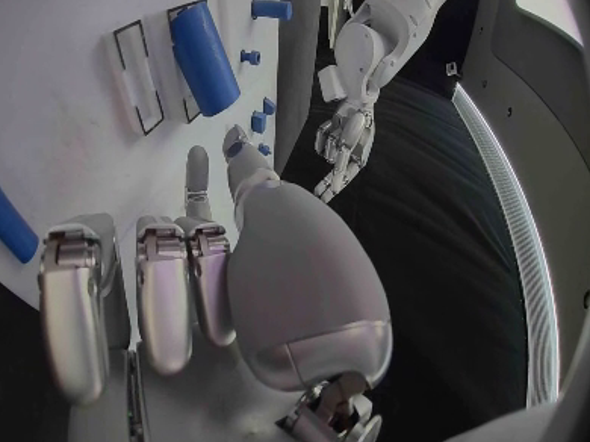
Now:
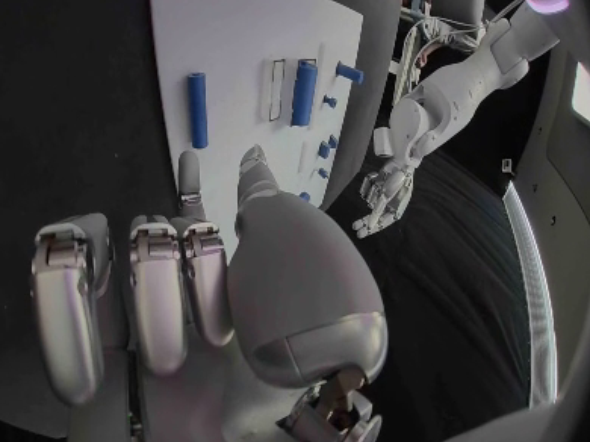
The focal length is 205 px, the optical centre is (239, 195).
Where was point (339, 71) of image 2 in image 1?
[257, 11]
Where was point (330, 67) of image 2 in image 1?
[241, 8]
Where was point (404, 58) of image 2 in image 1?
out of view
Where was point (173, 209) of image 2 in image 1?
hidden
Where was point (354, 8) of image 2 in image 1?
out of view
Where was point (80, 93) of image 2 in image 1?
out of view
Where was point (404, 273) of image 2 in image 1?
[374, 205]
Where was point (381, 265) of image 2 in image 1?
[349, 206]
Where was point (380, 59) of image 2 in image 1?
out of view
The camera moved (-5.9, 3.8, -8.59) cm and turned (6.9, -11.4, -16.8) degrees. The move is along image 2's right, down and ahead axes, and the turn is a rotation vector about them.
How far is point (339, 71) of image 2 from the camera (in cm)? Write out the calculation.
In image 1: (257, 11)
Lens distortion: too large to triangulate
Estimated depth ≈ 27.7 cm
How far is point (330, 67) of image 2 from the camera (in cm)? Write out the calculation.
In image 1: (241, 8)
Lens distortion: too large to triangulate
Estimated depth ≈ 27.1 cm
